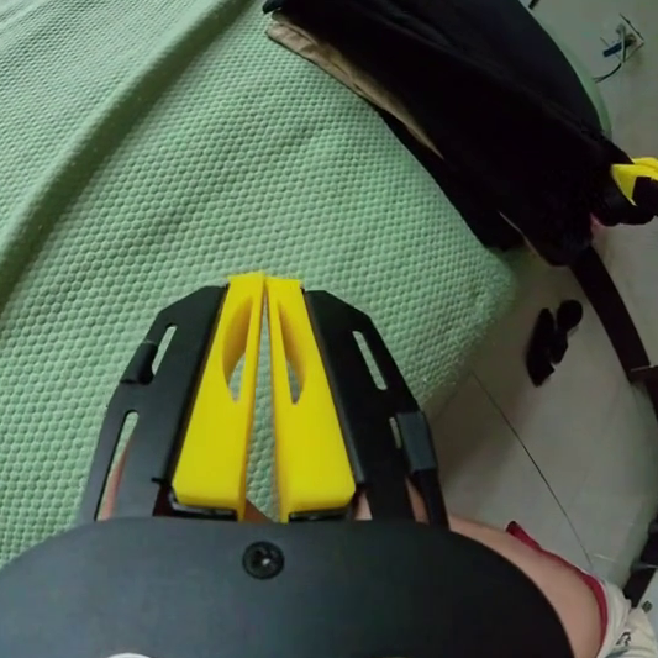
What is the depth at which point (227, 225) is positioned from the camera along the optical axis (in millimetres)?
218

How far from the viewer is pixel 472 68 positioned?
0.202 meters

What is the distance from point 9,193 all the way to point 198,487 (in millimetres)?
254

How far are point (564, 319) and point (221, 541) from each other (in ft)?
4.278

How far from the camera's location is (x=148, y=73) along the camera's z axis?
0.668ft

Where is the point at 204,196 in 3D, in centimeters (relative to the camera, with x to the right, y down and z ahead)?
(-8.4, -9.1, 21.5)

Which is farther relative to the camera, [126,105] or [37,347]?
[126,105]

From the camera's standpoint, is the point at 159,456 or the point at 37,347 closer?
the point at 159,456

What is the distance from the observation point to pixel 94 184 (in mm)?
187

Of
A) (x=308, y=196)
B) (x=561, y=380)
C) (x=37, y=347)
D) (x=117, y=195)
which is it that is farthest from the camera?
(x=561, y=380)

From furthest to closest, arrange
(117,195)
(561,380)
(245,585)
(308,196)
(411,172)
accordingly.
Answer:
1. (561,380)
2. (411,172)
3. (308,196)
4. (117,195)
5. (245,585)

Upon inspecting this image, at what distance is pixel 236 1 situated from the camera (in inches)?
9.52

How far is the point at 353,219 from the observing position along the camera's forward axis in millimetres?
250

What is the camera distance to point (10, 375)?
15.5 centimetres

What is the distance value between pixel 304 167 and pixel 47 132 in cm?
20.6

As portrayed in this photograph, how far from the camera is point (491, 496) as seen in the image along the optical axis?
0.894 metres

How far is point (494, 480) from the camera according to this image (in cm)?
90.0

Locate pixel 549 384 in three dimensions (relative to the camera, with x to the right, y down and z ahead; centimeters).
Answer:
(71.5, 18.7, 100.5)

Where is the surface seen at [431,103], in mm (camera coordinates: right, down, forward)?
(88, -175, 236)

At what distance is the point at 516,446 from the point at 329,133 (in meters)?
1.015

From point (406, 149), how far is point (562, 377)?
1082 mm

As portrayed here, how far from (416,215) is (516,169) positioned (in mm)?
90

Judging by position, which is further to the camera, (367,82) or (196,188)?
(367,82)
